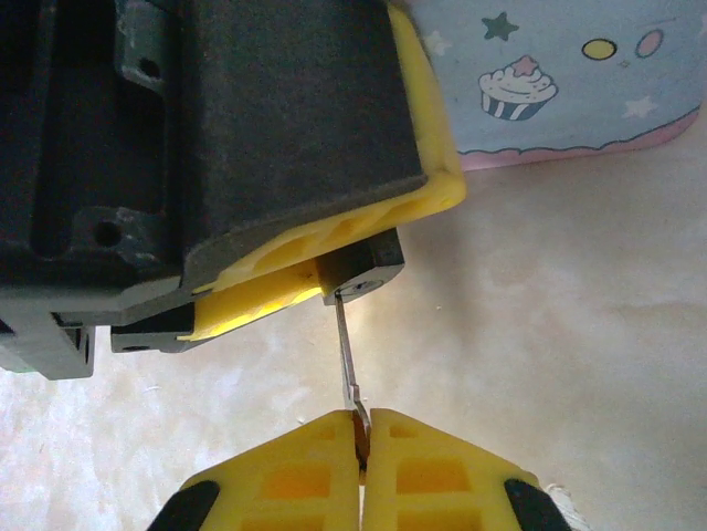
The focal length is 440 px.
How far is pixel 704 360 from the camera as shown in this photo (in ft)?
0.284

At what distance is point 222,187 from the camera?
5.4cm

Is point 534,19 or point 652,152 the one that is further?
point 652,152

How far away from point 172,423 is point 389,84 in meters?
0.146

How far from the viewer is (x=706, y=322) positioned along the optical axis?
0.089 meters

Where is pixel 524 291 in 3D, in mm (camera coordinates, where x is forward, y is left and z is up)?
(111, -44, -5)

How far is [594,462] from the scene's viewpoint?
0.294 ft

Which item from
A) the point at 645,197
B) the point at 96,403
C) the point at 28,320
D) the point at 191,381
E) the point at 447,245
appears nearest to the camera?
the point at 28,320

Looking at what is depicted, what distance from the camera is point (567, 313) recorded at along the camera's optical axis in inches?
4.08

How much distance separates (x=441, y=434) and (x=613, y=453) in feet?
0.130

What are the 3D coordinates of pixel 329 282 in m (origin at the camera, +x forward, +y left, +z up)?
(0.100, 0.006, -0.003)

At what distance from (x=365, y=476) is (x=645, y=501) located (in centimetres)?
5.7

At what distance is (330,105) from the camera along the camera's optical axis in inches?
2.52

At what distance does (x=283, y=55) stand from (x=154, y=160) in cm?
2.4

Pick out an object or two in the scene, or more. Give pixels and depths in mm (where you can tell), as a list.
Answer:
- small silvery key (347, 354)
- tiny dark padlock (362, 268): 91 mm

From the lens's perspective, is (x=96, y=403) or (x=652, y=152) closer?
(x=652, y=152)

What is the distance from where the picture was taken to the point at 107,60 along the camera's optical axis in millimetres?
60

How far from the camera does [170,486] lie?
150 mm
